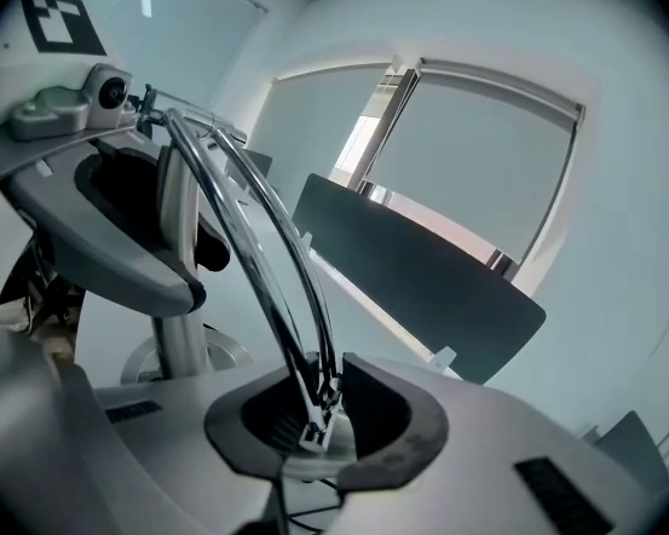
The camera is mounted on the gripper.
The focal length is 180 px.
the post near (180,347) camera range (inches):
3.7
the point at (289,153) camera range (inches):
40.6
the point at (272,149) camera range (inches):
45.3
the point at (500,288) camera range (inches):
12.1
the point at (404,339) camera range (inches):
17.5
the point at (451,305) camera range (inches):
14.7
